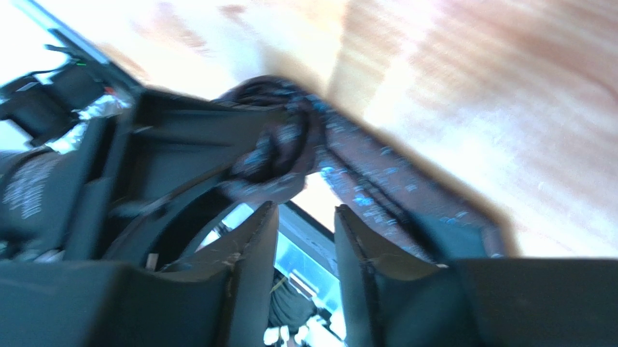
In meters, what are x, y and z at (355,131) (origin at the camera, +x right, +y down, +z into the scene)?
(0.026, -0.021, 0.163)

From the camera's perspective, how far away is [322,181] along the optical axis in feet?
0.789

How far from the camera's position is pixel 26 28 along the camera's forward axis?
1.967 ft

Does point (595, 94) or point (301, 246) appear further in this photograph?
point (301, 246)

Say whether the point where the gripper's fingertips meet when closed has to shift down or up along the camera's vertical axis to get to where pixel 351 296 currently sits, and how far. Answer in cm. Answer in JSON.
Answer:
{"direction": "down", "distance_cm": 2.1}

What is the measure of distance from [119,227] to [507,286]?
0.146 metres

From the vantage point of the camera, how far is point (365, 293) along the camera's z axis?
7.3 centimetres

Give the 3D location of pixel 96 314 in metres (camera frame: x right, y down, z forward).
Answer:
(-0.022, 0.015, 0.032)

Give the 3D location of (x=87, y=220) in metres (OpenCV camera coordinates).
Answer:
(-0.091, 0.020, 0.129)

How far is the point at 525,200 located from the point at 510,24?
7.2cm

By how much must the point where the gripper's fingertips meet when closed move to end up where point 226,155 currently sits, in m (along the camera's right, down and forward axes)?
(-0.039, -0.026, 0.008)

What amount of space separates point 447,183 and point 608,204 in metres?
0.056

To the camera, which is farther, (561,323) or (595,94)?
(595,94)

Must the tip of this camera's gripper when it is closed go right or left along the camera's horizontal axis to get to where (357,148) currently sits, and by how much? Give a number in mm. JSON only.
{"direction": "right", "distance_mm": 28}

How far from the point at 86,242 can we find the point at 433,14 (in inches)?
5.98

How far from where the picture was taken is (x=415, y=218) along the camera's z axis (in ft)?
0.559

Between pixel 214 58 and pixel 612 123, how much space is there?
0.673 ft

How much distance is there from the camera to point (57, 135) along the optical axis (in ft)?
1.440

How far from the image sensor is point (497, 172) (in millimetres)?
122

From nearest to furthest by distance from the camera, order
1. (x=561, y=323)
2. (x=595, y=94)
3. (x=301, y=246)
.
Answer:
(x=561, y=323)
(x=595, y=94)
(x=301, y=246)

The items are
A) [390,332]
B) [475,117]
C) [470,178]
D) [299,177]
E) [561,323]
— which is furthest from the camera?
[299,177]

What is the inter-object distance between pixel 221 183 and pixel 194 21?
10.7 cm

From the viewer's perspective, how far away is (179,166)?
0.153 meters

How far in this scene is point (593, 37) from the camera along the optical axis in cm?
7.4

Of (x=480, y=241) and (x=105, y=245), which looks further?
(x=480, y=241)

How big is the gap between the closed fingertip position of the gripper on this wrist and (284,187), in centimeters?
1.6

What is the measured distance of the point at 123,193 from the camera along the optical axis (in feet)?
0.463
